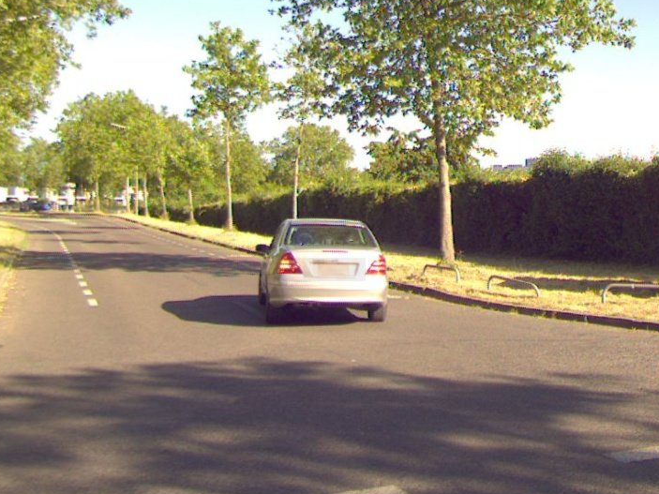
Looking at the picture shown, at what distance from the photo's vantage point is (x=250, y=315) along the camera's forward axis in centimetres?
1359

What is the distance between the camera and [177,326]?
12.3 meters

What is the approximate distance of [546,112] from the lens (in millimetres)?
19660

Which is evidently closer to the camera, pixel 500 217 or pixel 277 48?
pixel 500 217

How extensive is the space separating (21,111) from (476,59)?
45573 millimetres

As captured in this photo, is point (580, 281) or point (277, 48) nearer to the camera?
point (580, 281)

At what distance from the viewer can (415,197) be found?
3879cm

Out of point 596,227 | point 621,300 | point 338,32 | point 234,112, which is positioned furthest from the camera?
point 234,112

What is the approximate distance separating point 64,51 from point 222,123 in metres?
15.8

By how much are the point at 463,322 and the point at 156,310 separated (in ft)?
15.4

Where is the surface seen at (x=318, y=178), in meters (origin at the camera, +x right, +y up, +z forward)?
(-0.47, 3.61, 51.05)

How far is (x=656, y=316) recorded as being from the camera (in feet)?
41.6

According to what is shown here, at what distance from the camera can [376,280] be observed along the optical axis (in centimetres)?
1197

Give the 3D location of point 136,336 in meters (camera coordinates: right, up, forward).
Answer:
(-2.26, -1.03, 11.76)

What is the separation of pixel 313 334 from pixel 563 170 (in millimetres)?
17528

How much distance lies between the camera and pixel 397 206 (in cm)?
4094

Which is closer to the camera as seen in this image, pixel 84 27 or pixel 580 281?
pixel 580 281

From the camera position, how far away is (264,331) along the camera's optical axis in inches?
467

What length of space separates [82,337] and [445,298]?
6296 mm

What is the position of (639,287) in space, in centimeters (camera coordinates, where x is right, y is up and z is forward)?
(542, -70, 1557)

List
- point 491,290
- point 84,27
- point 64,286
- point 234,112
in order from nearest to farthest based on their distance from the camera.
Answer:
point 491,290 < point 64,286 < point 84,27 < point 234,112

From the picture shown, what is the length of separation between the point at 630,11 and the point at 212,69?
28.0 m

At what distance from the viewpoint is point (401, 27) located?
65.4 feet
